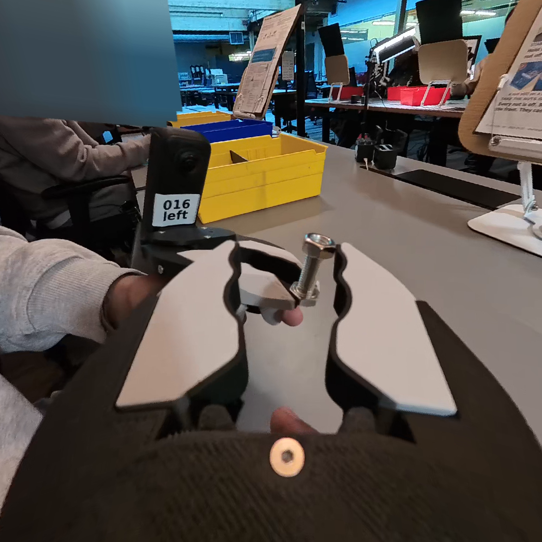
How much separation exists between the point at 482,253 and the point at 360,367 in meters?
0.43

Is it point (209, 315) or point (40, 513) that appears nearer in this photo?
point (40, 513)

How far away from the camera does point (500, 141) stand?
0.36 meters

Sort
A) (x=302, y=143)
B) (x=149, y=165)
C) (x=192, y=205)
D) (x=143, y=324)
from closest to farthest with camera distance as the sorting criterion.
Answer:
(x=143, y=324) < (x=149, y=165) < (x=192, y=205) < (x=302, y=143)

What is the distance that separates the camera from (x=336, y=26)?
2.26 metres

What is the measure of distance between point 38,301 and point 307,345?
263 mm

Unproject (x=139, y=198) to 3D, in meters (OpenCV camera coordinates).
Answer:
(-0.317, -0.180, 0.712)

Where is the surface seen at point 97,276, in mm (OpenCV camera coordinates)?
(-166, 5, 287)

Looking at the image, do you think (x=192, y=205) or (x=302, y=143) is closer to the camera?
(x=192, y=205)

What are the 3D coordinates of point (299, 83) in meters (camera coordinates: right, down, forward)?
(0.173, -1.082, 1.593)

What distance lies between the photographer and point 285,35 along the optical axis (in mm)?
1143

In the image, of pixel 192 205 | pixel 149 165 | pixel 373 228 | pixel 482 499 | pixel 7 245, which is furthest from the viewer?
pixel 373 228

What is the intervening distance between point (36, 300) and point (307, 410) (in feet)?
0.90

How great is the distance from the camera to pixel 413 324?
0.08 metres

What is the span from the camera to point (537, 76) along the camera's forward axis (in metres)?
0.33

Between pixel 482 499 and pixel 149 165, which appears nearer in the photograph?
pixel 482 499

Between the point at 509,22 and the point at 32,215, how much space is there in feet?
4.15

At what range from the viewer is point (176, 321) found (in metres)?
0.09

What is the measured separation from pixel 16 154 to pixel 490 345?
114.4 centimetres

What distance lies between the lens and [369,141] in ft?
2.65

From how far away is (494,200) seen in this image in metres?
0.54

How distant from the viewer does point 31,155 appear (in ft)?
2.63

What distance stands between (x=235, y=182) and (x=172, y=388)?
492mm
